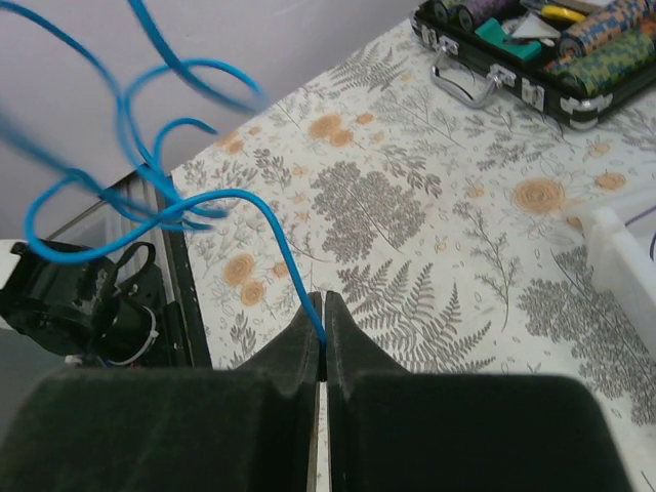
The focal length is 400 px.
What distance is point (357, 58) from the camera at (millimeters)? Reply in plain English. In this image, the depth of point (357, 58) is roughly 583 millimeters.
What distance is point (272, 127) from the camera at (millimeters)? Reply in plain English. In this image, the depth of point (272, 127) is roughly 570 millimeters.
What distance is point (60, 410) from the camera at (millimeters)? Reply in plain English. In this image, the depth of point (60, 410) is roughly 33 millimeters.
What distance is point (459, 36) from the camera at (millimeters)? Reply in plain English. In this image, the depth of point (459, 36) is roughly 456 millimeters.
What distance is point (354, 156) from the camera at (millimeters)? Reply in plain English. In this image, the depth of point (354, 156) is roughly 469 millimeters.
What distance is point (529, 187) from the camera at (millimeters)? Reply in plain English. In this image, the depth of point (529, 187) is roughly 357 millimeters.
